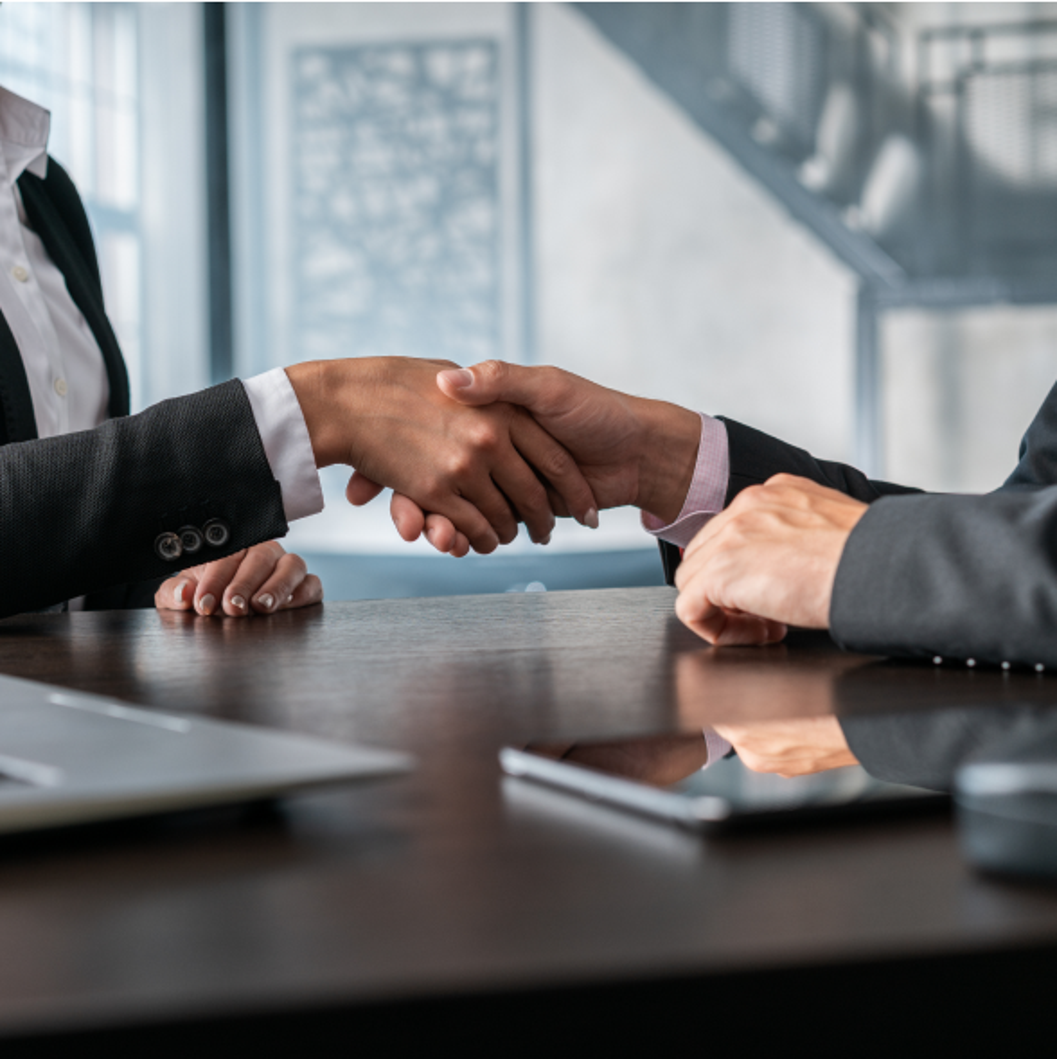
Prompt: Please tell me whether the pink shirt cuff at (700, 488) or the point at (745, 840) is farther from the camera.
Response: pink shirt cuff at (700, 488)

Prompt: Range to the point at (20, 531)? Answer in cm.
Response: 99.0

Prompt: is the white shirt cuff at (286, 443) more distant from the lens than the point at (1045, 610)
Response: Yes.

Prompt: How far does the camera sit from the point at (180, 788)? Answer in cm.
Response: 57.8

